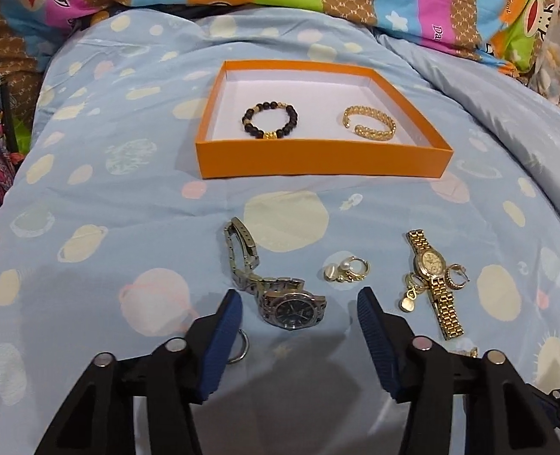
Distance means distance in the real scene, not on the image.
Between the spot at (x=230, y=260) and the spot at (x=433, y=261), the distance is 12.5 centimeters.
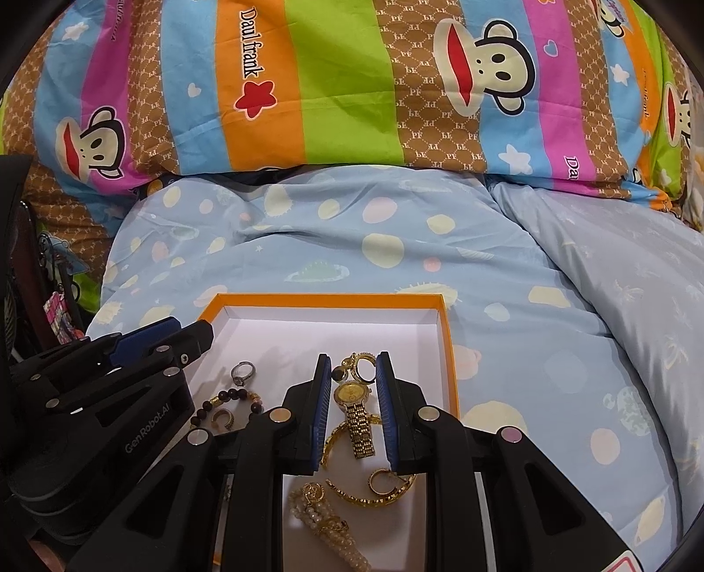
Between the spot at (x=150, y=244) and the spot at (x=232, y=266), the distance is 28.3 centimeters.
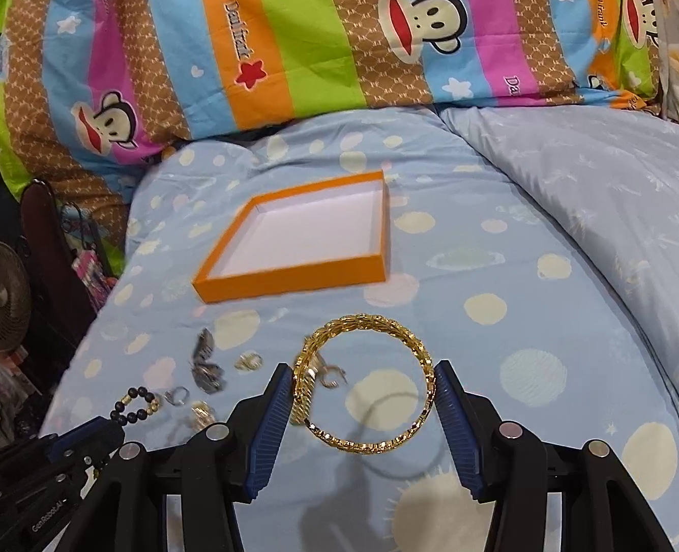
Between the spot at (x=566, y=385) and the spot at (x=366, y=485), the distance is 14.3 centimeters.
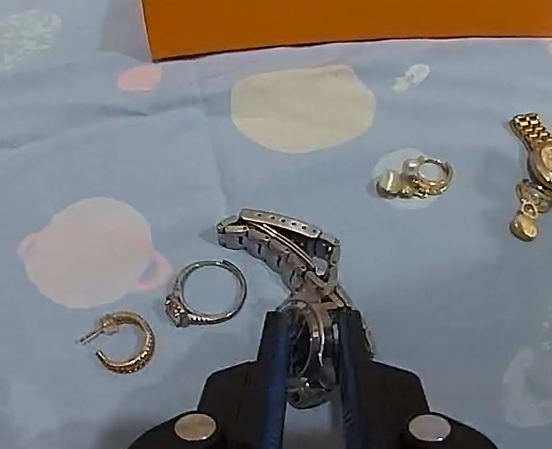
Between the spot at (x=371, y=364) and the spot at (x=165, y=139), the distance is 12.0 centimeters.
